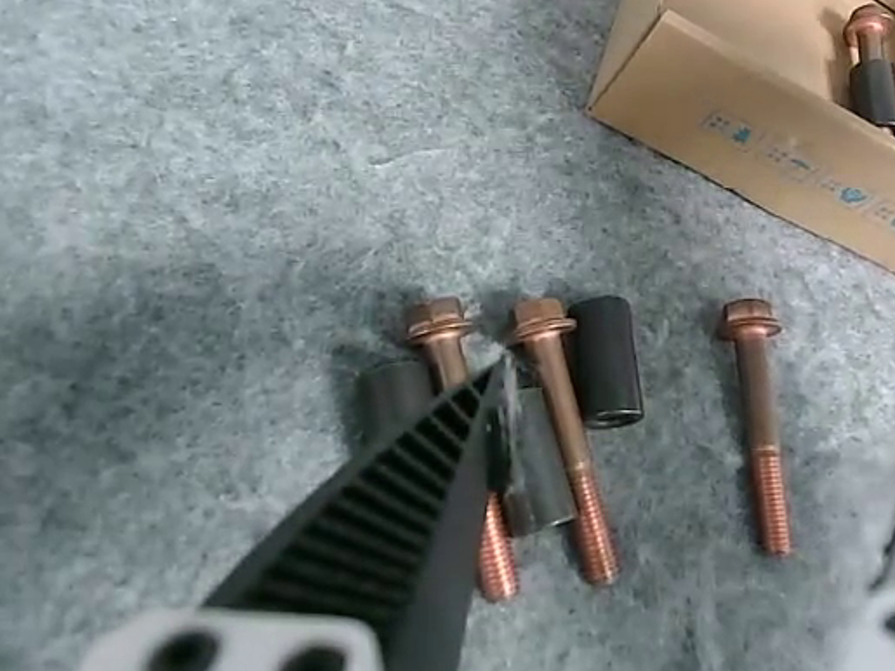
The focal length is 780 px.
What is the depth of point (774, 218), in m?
0.276
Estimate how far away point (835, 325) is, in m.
0.264
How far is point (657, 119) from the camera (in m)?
0.251
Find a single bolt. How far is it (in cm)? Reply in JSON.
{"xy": [758, 430], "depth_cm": 22.6}
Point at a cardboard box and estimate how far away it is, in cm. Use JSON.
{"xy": [817, 176], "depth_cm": 25.4}
